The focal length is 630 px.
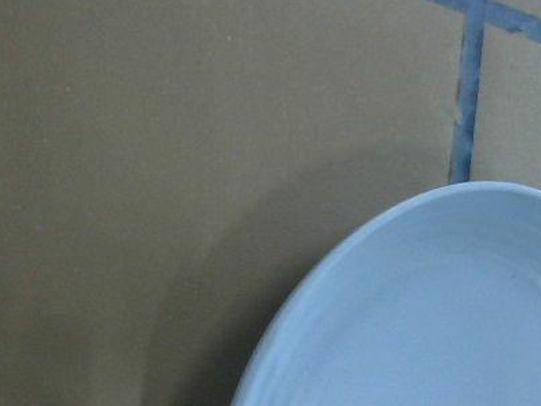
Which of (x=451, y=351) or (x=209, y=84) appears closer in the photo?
(x=209, y=84)

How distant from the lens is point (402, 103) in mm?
225

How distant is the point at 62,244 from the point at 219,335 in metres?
0.053

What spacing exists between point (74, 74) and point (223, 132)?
0.150 ft

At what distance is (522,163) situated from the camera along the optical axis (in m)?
0.250

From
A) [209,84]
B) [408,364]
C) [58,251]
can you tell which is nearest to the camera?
[58,251]

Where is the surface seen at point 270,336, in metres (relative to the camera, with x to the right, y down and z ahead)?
(0.000, 0.036, 0.169)

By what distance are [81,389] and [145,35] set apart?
101 millimetres

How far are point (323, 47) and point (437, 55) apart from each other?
50 millimetres

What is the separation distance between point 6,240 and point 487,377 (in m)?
0.175

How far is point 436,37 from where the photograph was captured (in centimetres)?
23.3

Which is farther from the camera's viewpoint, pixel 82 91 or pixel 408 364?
pixel 408 364

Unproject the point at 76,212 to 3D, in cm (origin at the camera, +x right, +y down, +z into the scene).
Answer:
(-5.3, 0.3, 17.4)

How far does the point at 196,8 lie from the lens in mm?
192

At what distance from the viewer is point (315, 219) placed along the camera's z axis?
207mm

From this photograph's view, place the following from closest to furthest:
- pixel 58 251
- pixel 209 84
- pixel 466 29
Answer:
pixel 58 251, pixel 209 84, pixel 466 29

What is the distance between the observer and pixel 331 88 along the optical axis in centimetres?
21.2

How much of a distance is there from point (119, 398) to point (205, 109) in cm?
8.8

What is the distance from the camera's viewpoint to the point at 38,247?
17.0 centimetres

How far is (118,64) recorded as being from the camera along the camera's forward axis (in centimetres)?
18.1

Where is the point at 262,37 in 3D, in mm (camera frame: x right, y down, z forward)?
(-3, -53, 201)

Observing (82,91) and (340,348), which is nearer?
(82,91)

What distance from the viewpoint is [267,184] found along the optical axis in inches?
7.87
